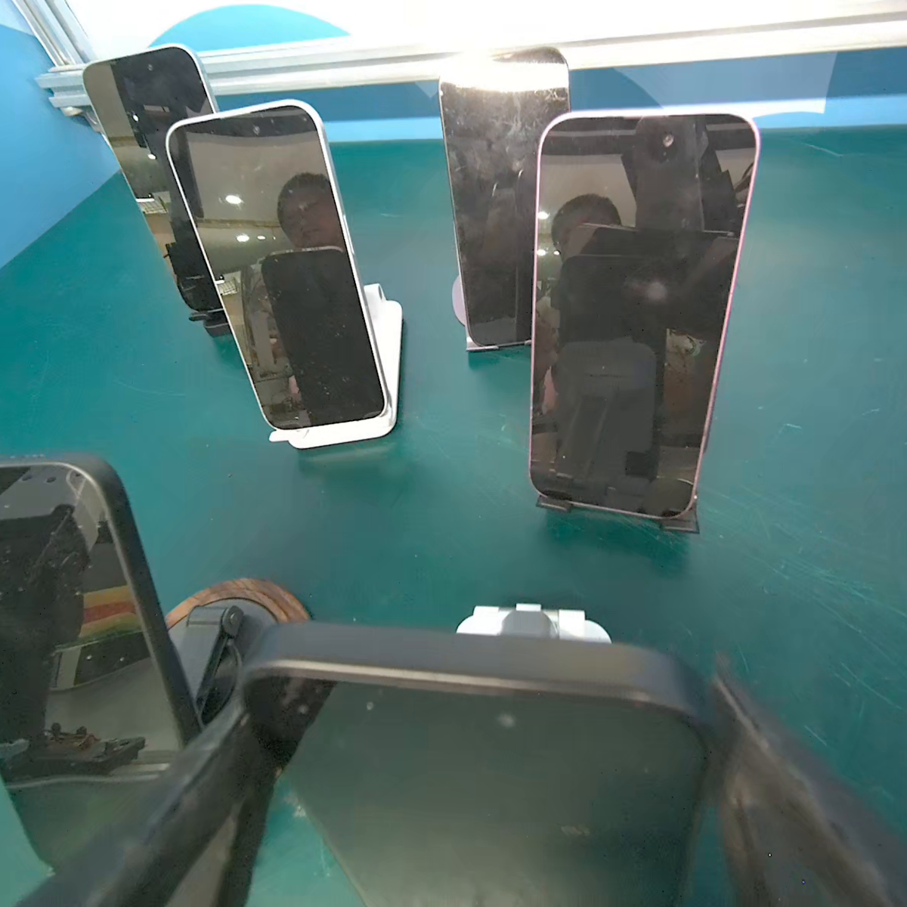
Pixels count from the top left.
Hey, how wide's the dark phone at (317,304) in cm?
4.5
How far is it from the white lipped stand at (317,439) over to the dark phone at (317,304) in cm?
7.4
